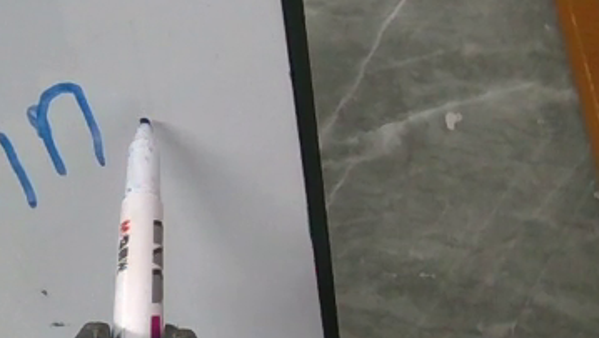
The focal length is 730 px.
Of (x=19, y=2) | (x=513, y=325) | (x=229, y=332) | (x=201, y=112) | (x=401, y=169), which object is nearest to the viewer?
(x=19, y=2)

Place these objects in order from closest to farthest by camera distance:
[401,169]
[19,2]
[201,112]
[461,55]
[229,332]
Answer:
[19,2]
[201,112]
[229,332]
[401,169]
[461,55]

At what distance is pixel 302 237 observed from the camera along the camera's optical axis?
236 mm

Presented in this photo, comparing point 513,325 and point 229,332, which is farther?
point 513,325

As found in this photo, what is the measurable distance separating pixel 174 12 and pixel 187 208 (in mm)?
59

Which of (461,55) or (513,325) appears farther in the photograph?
(461,55)

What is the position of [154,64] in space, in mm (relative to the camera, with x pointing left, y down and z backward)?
(38, -27, -190)

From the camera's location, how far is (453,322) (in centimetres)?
33.0

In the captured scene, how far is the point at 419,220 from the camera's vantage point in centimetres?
34.7

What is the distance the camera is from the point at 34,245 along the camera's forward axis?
0.20 m

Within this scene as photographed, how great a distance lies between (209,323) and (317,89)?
162 millimetres

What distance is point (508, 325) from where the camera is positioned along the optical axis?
13.12 inches

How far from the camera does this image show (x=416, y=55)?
384 millimetres

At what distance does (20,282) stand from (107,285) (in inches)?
1.06

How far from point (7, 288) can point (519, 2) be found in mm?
307

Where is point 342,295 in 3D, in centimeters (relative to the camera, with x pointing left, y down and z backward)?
(-1.8, 5.7, -32.7)

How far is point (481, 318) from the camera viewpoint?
0.33 metres

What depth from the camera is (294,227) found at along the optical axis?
0.765ft

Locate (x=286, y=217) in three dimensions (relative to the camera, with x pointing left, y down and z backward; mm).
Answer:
(5, 15, -230)

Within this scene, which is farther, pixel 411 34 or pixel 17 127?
pixel 411 34

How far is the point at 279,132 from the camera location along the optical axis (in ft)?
0.70

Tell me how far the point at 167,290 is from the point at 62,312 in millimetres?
34
